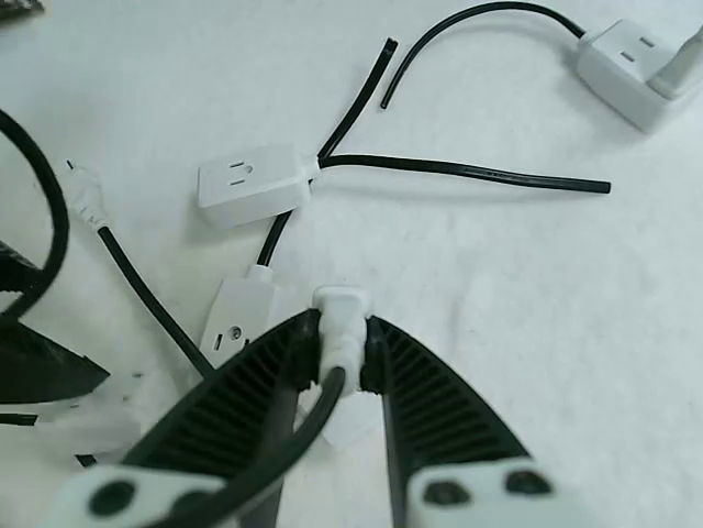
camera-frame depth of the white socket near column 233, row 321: 207 millimetres
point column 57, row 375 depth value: 174 millimetres
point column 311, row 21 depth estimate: 283 millimetres
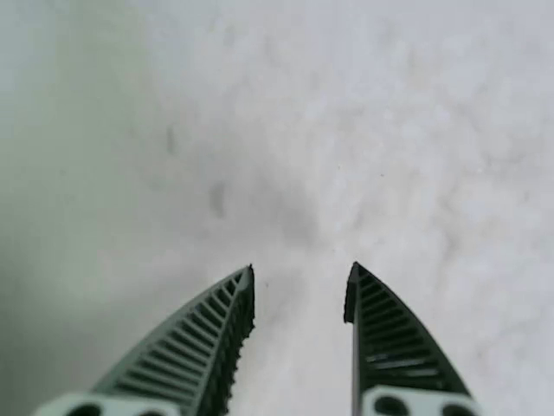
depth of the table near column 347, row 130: 125 millimetres
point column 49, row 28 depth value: 125 millimetres
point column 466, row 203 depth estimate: 127 millimetres
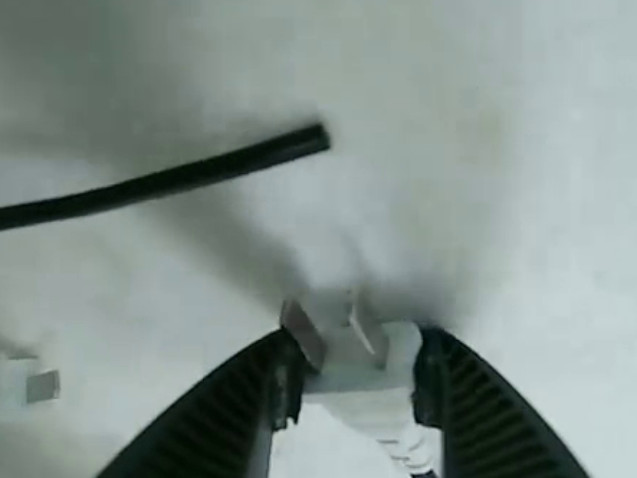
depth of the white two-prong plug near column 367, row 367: 121 millimetres
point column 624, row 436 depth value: 131 millimetres
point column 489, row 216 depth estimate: 102 millimetres
